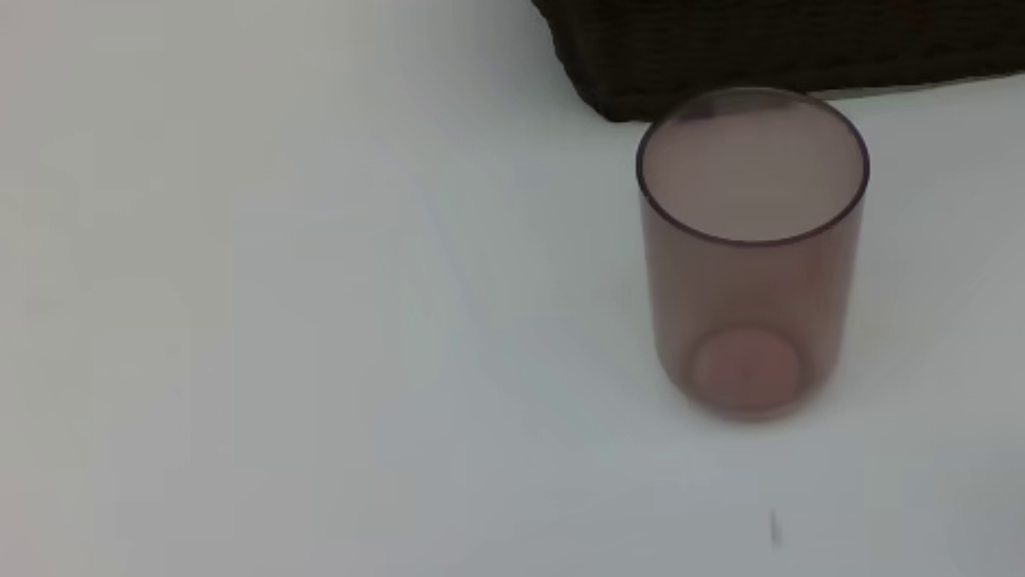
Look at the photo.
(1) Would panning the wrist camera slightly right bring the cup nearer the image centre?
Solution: Yes.
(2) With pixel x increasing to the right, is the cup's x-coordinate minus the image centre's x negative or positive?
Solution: Positive.
